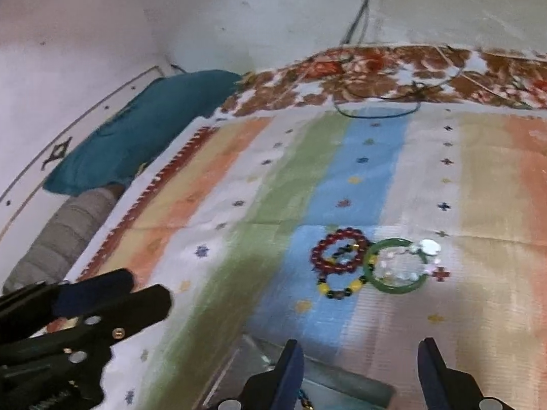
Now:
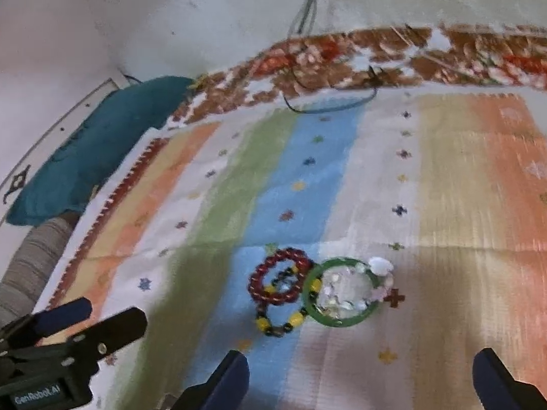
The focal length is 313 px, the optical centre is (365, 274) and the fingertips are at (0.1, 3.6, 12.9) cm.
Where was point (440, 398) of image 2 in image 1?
[478, 352]
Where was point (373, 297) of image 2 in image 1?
[425, 271]
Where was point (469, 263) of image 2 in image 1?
[501, 251]
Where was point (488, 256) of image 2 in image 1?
[517, 247]
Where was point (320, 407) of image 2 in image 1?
[376, 358]
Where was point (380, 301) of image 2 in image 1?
[429, 274]
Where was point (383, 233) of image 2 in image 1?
[430, 222]
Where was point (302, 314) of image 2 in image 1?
[362, 282]
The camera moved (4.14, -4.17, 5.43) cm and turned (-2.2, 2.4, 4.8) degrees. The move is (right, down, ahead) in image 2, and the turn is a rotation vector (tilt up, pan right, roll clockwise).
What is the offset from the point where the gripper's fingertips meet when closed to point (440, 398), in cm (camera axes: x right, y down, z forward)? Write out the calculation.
Match in image 1: (478, 352)
Lens distortion: noticeable, but triangulation still works here
Without the rotation = (478, 352) rotated by (2.2, -2.4, -4.8) degrees = (468, 329)
Disparity in y = 329 - 398 = -69 px
Pixels from centre = 329 - 274 = 55 px
Depth = (focal length * move down - pixels from centre * move ahead) / disparity = (313 * (-4.17) - 55 * 5.43) / (-69) = (-1305.21 - 298.65) / (-69) = -1603.86 / (-69) = 23.2 cm
Right of the camera: about 6.0 cm
Down from the camera: about 10.0 cm
Offset = (right, down, depth) - fingertips = (6.0, 10.0, 23.2) - (0.1, 3.6, 12.9) = (5.9, 6.4, 10.3) cm
Between the fingers? no
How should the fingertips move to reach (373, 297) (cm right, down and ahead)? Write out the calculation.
Match in image 1: (425, 271)
Lens distortion: small
Without the rotation = (425, 271) rotated by (2.2, -2.4, -4.8) degrees = (411, 255)
Disparity in y = 255 - 297 = -42 px
Pixels from centre = 255 - 274 = -19 px
Depth = (focal length * move down - pixels from centre * move ahead) / disparity = (313 * (-4.17) - (-19) * 5.43) / (-42) = (-1305.21 - (-103.17)) / (-42) = -1202.04 / (-42) = 28.6 cm
Right of the camera = (x - centre x) * depth / focal length = (373 - 365) * 28.6 / 313 = 0.7 cm
Down from the camera = (y - centre y) * depth / focal length = (297 - 274) * 28.6 / 313 = 2.1 cm
Offset = (right, down, depth) - fingertips = (0.7, 2.1, 28.6) - (0.1, 3.6, 12.9) = (0.6, -1.5, 15.7) cm
Between the fingers? no
